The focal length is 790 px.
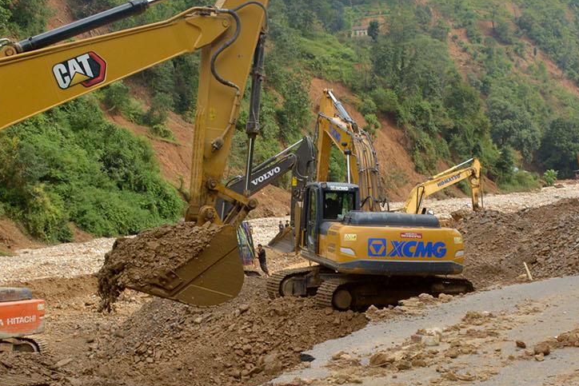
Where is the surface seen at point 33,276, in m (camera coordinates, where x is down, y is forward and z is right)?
(2.07, 20.15, -6.34)

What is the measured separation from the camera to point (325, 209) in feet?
45.7

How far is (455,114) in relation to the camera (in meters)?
68.0

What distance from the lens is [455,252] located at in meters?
12.2

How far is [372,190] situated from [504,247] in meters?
7.09

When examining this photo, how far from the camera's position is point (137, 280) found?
28.9 feet

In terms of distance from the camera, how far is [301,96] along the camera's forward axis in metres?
52.6

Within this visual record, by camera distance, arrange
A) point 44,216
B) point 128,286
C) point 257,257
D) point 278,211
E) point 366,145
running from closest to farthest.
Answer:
point 128,286 → point 366,145 → point 257,257 → point 44,216 → point 278,211

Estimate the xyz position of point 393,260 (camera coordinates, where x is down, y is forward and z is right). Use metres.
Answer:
(1.02, 11.91, 1.58)

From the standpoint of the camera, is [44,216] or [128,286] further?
[44,216]

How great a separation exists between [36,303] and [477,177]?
2114 centimetres

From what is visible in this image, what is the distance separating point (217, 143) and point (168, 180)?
27264 millimetres

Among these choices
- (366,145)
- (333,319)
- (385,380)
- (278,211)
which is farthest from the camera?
(278,211)

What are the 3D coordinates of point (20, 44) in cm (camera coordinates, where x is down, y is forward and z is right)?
(-143, 773, -257)

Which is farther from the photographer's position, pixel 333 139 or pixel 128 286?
pixel 333 139

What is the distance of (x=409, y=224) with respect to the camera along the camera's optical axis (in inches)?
482

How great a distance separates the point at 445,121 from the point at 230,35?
57.8 meters

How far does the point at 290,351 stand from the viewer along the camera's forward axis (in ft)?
33.2

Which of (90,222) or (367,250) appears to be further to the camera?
(90,222)

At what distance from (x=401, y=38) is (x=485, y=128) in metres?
11.1

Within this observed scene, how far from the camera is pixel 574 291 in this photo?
11622 millimetres

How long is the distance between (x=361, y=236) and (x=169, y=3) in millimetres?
42208

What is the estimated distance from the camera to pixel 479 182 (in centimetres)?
3013
